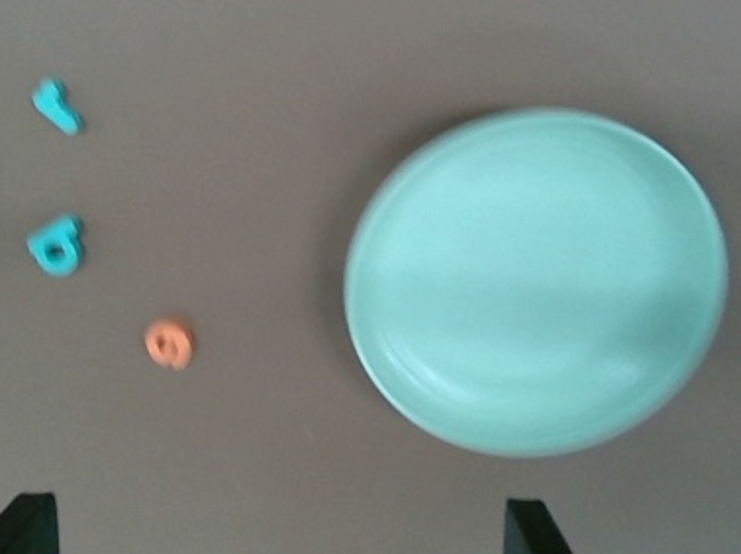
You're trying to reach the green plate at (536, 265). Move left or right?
right
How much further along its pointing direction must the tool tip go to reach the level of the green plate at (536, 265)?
256 mm
